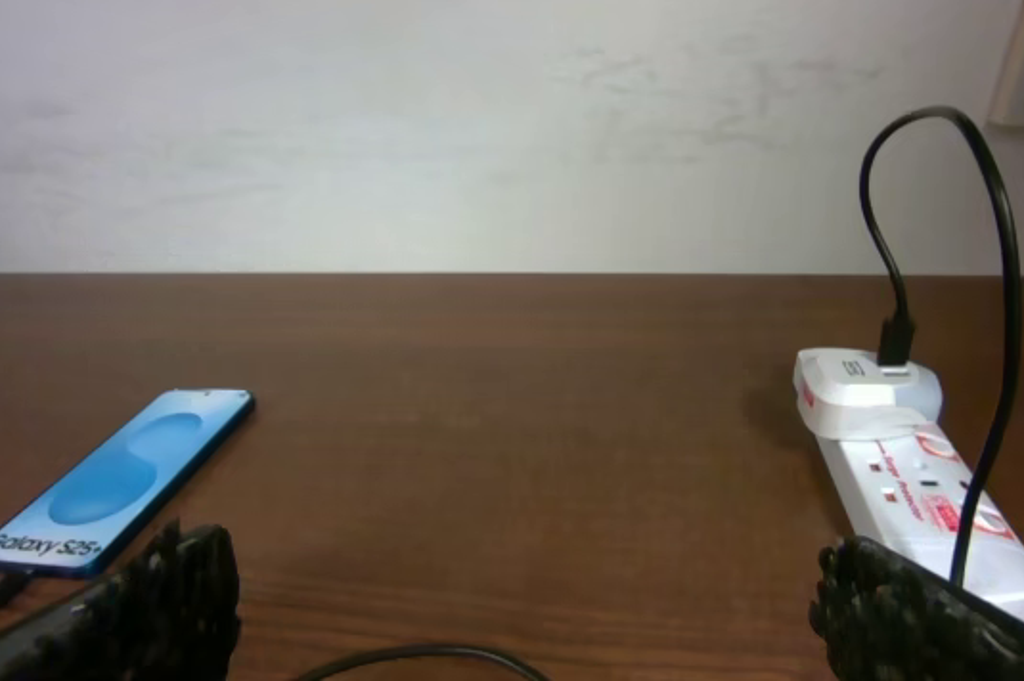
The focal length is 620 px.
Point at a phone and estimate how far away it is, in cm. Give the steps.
Location: (73, 528)
Opposite edges: (25, 570), (241, 390)
Apparent span = sqrt((241 - 25)**2 + (570 - 390)**2) = 281 px
True span ~ 15.9 cm
Distance = focal length * true span / apparent span = 620 * 15.9 / 281 = 35.1 cm
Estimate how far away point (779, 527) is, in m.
0.325
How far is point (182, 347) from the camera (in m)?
0.527
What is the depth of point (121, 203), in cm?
64.5
